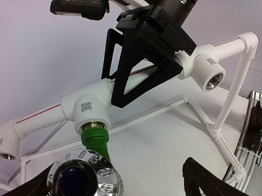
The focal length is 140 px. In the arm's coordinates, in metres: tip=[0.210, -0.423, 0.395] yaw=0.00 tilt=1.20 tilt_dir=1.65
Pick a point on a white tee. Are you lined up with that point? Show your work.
White tee: at (87, 107)
Going straight down, the gripper lands at: (151, 191)
Error right in the picture ~ -0.040 m
Error up in the picture ~ 0.056 m
Picture right, in the arm's axes = (cos(yaw), sin(yaw)) = (cos(0.00), sin(0.00)) = (1.000, 0.000)
Picture up, in the arm's axes = (-sin(yaw), cos(yaw)) = (0.000, 1.000)
Move = error right * picture right + error up * picture up = -0.040 * (1.000, 0.000) + 0.056 * (0.000, 1.000) = (-0.040, 0.056) m
Goal = tip + move = (0.210, -0.423) + (-0.040, 0.056) = (0.170, -0.367) m
Length of the move = sqrt((-0.040)**2 + 0.056**2) = 0.069 m
Lined up (within 0.02 m)? 0.069 >= 0.02, so no
